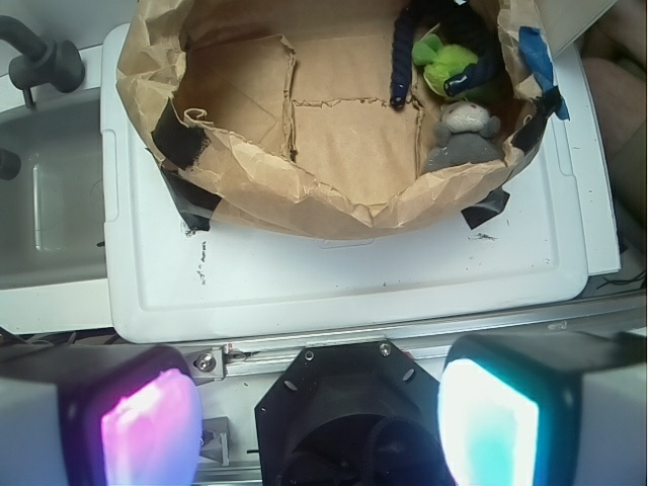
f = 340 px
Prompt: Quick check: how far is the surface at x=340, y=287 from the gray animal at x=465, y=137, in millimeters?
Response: About 147 mm.

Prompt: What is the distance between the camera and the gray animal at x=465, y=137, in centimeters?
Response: It's roughly 24.0 cm from the lens.

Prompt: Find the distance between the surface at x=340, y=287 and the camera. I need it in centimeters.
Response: About 27.0 cm.

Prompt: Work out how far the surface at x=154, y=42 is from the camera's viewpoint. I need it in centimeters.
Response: 18.4 cm or so.

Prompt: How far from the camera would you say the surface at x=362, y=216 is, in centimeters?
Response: That's 15.3 cm.

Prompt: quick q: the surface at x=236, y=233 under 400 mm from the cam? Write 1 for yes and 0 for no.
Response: 1

